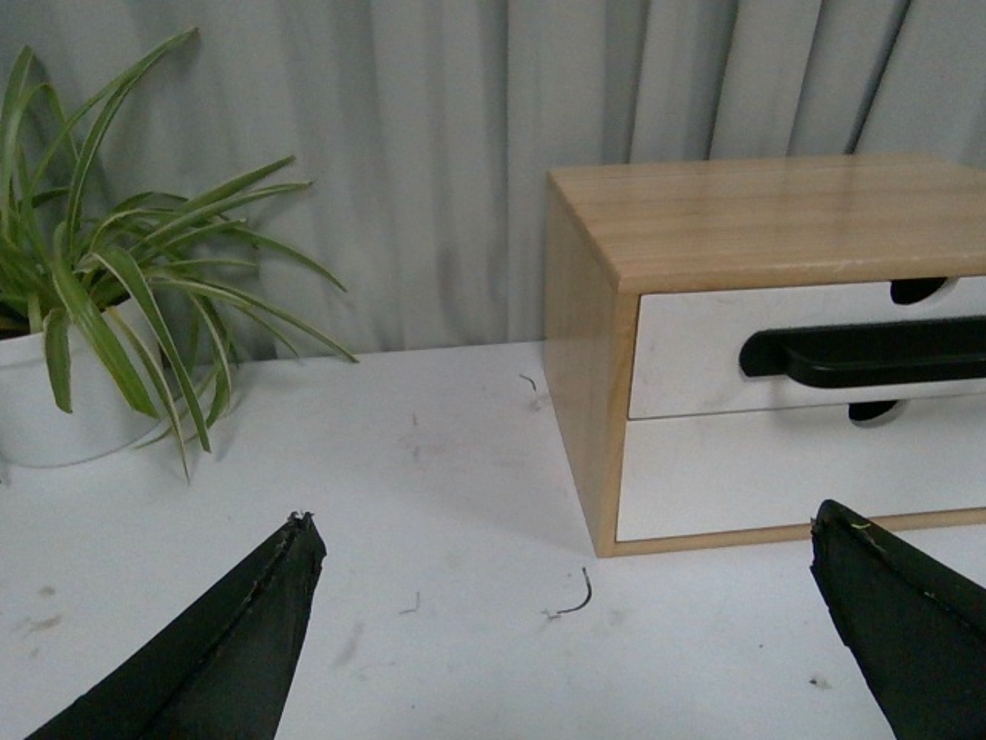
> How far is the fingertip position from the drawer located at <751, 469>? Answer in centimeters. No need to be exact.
The gap from the gripper tips to the drawer located at <751, 469> is around 33 centimeters.
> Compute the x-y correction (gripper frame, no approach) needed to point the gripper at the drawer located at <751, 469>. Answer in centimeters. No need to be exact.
In the gripper frame, pointing the fingers straight at the drawer located at <751, 469> calls for a shift of 16 centimeters right and 18 centimeters down.
